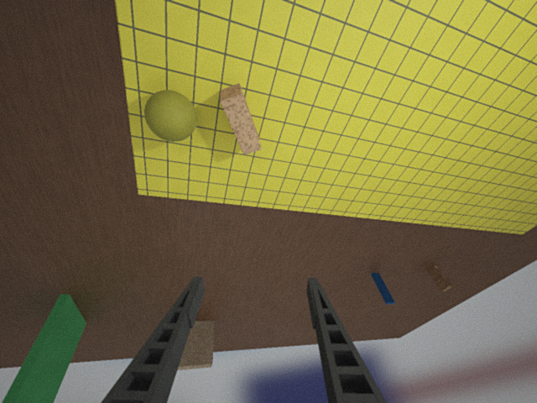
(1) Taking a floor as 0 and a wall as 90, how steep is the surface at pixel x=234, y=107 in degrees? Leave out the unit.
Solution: 0
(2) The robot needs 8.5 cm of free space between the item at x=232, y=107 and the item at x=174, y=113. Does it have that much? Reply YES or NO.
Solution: NO
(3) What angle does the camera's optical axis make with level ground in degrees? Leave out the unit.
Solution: 47
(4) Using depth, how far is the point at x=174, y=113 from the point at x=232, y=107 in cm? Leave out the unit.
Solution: 7.4
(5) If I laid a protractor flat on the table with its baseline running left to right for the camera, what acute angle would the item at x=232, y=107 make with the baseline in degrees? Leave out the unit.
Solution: 73
